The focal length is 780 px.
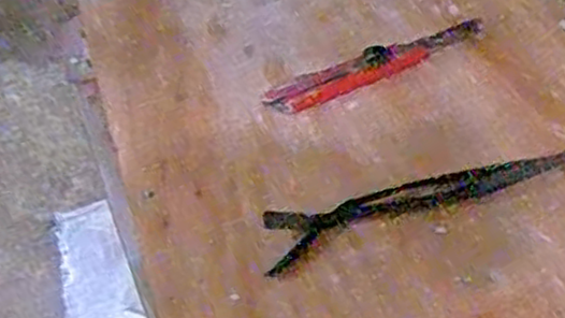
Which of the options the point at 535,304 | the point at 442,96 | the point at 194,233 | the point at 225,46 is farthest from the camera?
the point at 225,46

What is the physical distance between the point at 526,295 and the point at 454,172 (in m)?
0.104

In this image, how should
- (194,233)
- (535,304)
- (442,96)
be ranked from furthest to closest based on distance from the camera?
(442,96)
(194,233)
(535,304)

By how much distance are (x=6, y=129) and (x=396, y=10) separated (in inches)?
51.38

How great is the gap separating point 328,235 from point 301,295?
47 mm

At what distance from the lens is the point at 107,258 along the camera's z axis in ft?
4.859

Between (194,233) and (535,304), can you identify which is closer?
(535,304)

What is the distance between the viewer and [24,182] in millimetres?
1751

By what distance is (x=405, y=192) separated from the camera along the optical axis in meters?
0.517

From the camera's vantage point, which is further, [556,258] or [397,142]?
[397,142]

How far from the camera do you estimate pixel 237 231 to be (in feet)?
1.669

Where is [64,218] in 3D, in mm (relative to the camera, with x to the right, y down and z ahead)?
(-420, 116, 1561)

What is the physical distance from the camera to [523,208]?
50.7cm

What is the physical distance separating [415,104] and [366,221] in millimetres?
115

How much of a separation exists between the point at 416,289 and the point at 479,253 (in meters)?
0.051

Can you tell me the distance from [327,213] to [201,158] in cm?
10.8

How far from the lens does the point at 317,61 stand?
61.4 cm

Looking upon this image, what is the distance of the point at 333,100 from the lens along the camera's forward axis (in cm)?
58.8

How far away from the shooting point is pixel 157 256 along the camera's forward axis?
1.667 feet

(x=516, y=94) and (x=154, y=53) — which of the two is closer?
(x=516, y=94)

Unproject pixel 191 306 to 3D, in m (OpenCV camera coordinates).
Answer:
(-0.054, 0.088, 0.475)

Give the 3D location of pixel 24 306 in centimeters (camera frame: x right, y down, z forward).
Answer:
(-49.0, 28.2, 153.8)

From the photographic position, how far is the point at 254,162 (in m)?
0.551
